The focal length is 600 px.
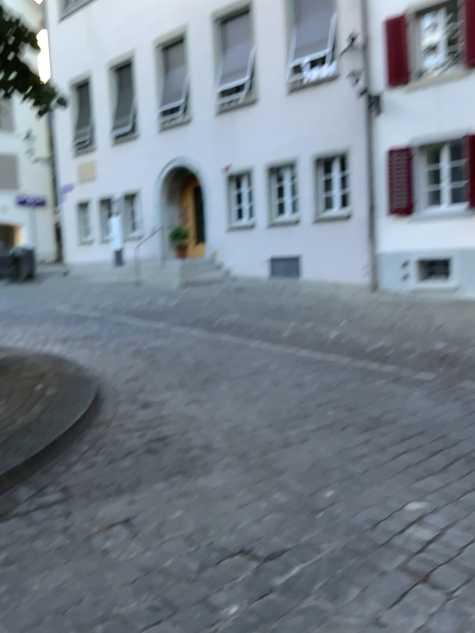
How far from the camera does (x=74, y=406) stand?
13.2 ft

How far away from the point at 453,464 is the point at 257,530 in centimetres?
145

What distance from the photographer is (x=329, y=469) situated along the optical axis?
3.31 meters

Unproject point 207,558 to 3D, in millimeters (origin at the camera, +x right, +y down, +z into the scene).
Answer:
(-119, 955, 2383)

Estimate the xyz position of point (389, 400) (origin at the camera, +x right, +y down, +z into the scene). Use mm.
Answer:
(1205, 668, 4765)

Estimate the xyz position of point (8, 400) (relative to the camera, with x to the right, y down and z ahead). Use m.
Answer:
(-1.60, 0.59, 4.14)

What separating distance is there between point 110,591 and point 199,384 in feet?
9.40

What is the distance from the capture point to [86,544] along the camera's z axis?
2449mm

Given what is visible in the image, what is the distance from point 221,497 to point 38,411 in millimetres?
1543

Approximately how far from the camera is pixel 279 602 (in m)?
2.14

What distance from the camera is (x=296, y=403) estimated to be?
15.0 ft

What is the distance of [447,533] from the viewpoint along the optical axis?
2.67 meters

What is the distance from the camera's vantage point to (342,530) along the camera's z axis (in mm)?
2638

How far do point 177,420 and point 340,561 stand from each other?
1.86 metres

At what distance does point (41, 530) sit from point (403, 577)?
4.85ft

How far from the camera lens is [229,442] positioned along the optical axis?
366 centimetres

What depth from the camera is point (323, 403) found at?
15.1 ft
